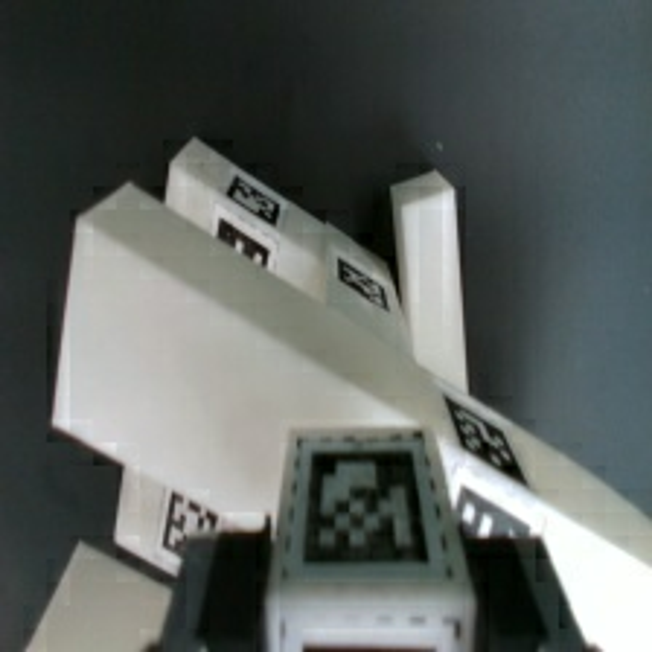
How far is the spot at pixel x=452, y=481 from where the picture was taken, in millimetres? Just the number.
116
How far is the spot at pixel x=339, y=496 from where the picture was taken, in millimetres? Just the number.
79
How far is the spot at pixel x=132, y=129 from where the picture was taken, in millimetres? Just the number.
199
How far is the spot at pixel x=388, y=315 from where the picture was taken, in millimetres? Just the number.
164
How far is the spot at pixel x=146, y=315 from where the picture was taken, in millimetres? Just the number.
104
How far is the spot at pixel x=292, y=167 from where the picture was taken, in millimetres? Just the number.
203
